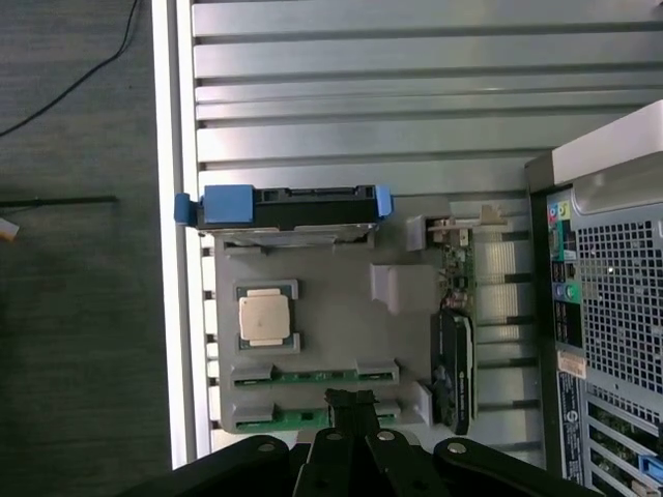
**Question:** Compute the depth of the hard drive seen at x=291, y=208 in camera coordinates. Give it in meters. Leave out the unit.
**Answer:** 0.22

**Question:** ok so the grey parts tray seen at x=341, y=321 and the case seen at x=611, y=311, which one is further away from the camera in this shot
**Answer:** grey parts tray

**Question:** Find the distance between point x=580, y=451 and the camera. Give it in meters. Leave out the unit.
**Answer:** 0.37

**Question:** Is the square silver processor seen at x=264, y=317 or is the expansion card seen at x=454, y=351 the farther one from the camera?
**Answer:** square silver processor

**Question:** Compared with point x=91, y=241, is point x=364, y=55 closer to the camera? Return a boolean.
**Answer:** True

